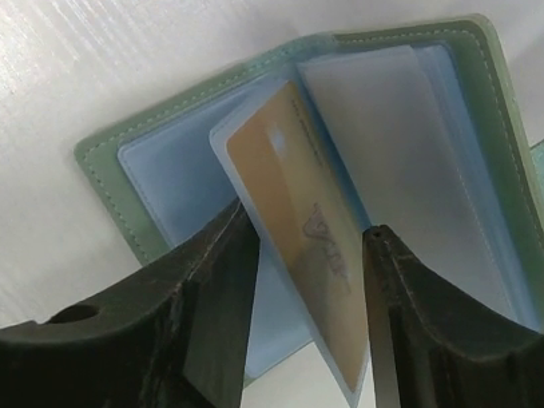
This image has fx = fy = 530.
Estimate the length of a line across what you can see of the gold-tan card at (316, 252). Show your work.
Real size ~ 9.0 cm
Opposite edges: (248, 103), (365, 357)
Size in pixels = sqrt((365 - 248)**2 + (357 - 103)**2) = 280 px
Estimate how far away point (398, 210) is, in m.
0.162
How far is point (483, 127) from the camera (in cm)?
12.7
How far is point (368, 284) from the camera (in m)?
0.125
